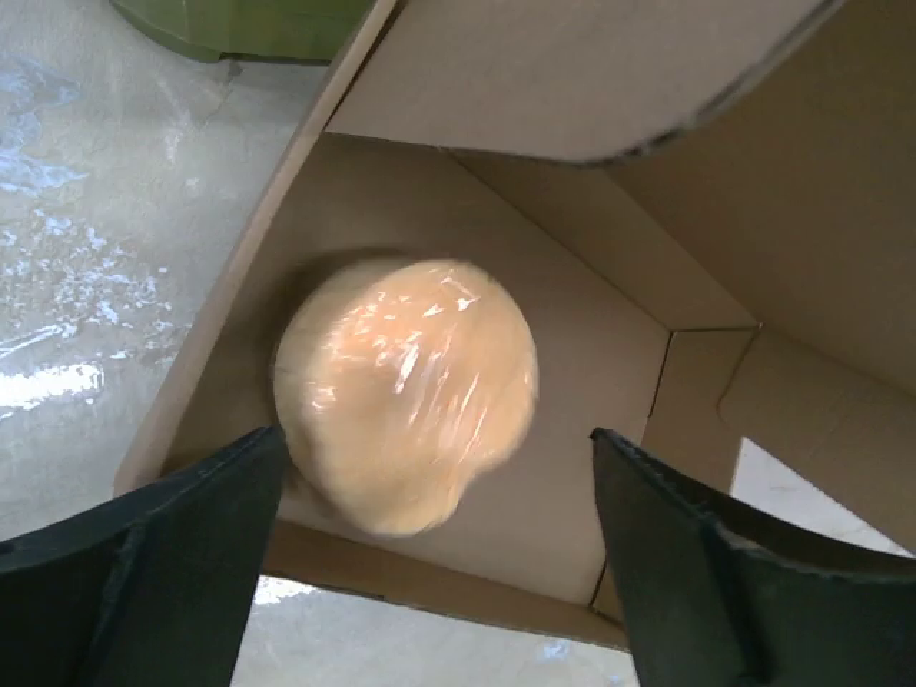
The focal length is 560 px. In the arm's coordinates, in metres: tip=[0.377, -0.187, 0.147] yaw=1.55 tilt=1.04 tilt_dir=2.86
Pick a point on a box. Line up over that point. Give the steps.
Box: at (689, 329)
Going straight down, the gripper lands at: (336, 435)
Error right in the image ≈ 0.216 m
Error up in the image ≈ 0.065 m
Image right, in the arm's axes = (cos(yaw), sin(yaw)) = (cos(1.55), sin(1.55)) = (0.021, 1.000)
Image up, in the arm's axes = (-sin(yaw), cos(yaw)) = (-1.000, 0.021)
Move = error right × image right + error up × image up = 0.216 × (0.021, 1.000) + 0.065 × (-1.000, 0.021) = (-0.060, 0.217) m
Goal = tip + move = (0.377, -0.187) + (-0.060, 0.217) = (0.317, 0.030) m
Distance to move = √((-0.060)² + 0.217²) = 0.225 m
Lined up already (within 0.02 m)? 0.225 ≥ 0.02, so no
